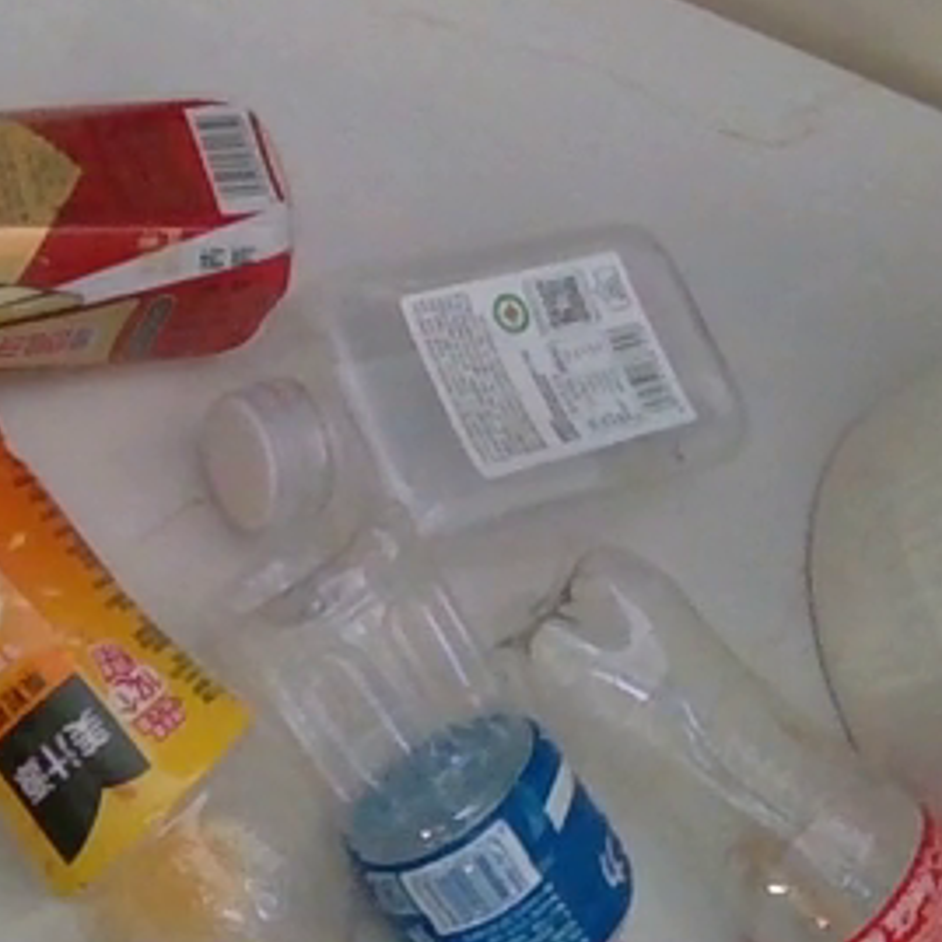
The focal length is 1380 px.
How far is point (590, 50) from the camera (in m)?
0.56
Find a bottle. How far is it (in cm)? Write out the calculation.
Pixel: (485, 845)
Edge pixels: (362, 881), (557, 751)
Apparent span = √((557 − 362)² + (881 − 751)²) = 234 px
Real span ≈ 5.8 cm
Distance from the camera = focal length × real span / apparent span = 1380 × 5.8 / 234 = 34.2 cm
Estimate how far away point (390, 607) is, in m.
0.33
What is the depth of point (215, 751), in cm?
30.8
